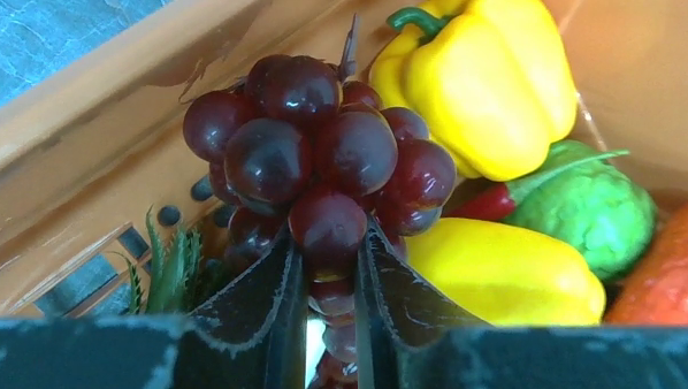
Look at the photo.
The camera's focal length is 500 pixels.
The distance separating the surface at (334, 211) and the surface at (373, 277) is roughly 2.9 cm.
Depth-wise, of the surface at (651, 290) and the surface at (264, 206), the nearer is the surface at (264, 206).
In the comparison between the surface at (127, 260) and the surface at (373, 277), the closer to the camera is the surface at (373, 277).
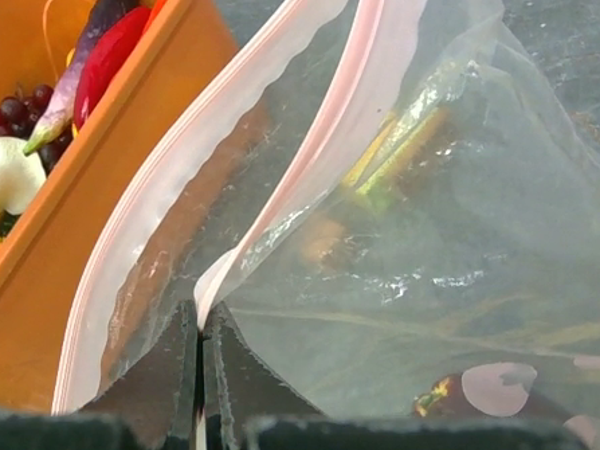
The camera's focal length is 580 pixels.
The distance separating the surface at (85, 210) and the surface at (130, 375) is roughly 29.2 cm.
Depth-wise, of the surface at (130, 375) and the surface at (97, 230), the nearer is the surface at (130, 375).
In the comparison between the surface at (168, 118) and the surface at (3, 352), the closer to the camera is the surface at (3, 352).
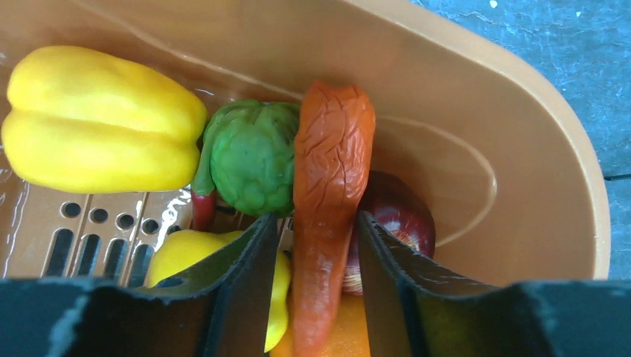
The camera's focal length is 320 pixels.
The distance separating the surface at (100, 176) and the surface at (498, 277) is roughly 19.1 cm.
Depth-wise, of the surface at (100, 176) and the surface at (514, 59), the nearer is the surface at (514, 59).
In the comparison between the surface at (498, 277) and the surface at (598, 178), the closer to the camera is the surface at (598, 178).
